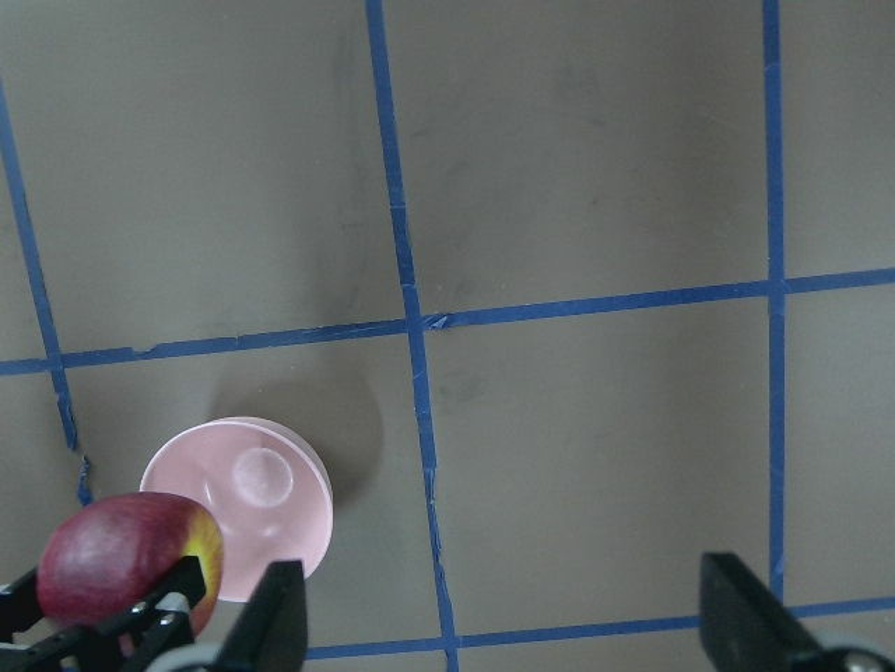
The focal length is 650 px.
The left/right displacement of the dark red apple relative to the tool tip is 17 cm to the left.
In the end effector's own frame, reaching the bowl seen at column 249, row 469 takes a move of 15 cm to the left, 6 cm down and 28 cm forward.
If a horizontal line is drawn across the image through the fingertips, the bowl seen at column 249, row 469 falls above it.
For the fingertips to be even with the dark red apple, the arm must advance 13 cm.
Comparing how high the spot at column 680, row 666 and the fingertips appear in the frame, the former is lower.
